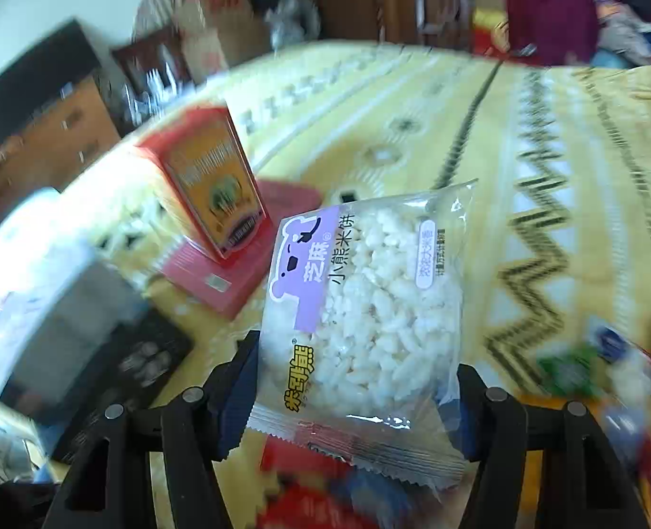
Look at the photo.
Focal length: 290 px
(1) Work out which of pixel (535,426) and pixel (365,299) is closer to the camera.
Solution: pixel (535,426)
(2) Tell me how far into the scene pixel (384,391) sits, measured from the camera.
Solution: approx. 8.4 cm
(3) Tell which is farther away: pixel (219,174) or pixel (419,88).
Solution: pixel (419,88)
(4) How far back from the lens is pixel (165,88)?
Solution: approx. 118.7 cm
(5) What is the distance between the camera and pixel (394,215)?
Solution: approx. 10.3 cm
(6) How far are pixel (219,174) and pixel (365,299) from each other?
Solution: approx. 20.1 cm
